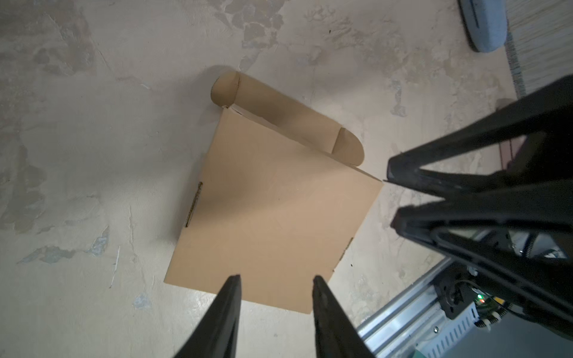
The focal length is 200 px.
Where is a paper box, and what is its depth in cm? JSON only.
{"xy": [285, 198], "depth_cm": 16.9}
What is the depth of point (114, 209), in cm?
20.7
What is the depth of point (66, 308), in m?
0.19
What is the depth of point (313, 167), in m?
0.16
